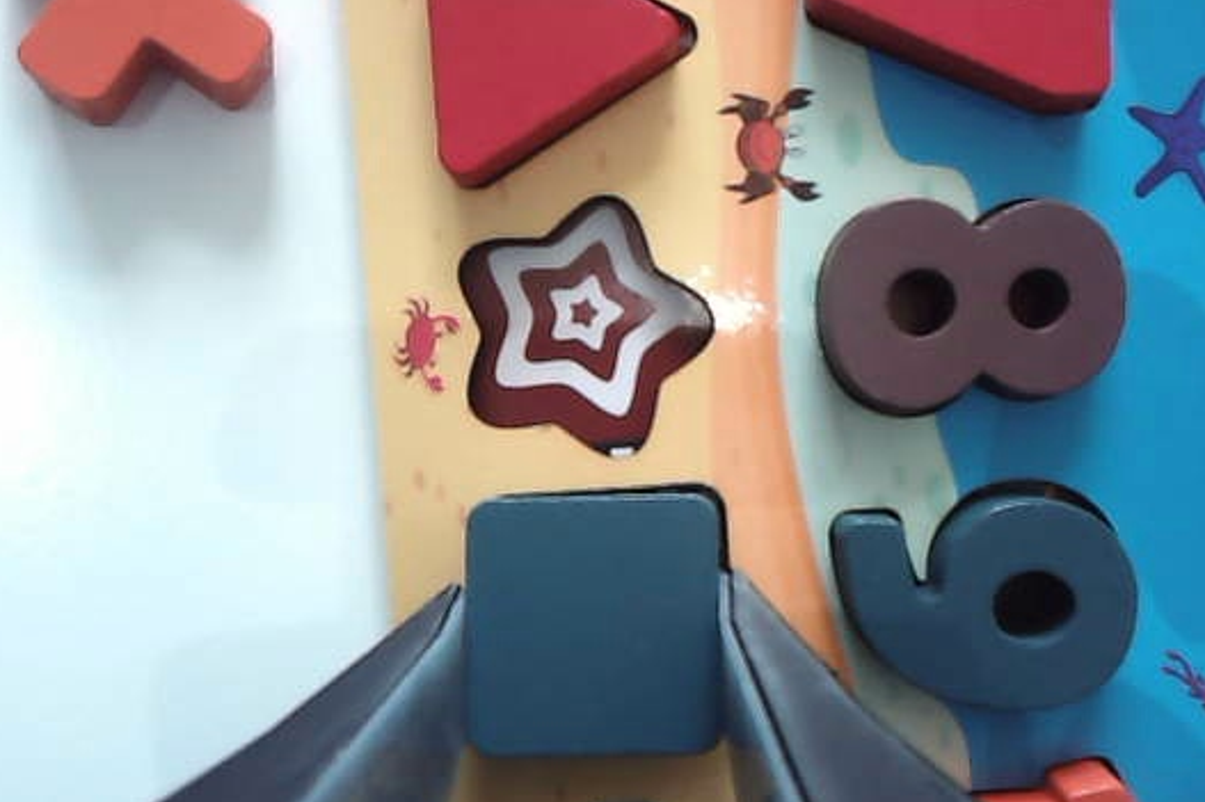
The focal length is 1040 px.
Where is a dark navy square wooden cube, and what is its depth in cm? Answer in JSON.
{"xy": [588, 588], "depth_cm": 11.6}
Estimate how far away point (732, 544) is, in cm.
14.1
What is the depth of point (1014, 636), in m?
0.14
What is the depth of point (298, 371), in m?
0.14
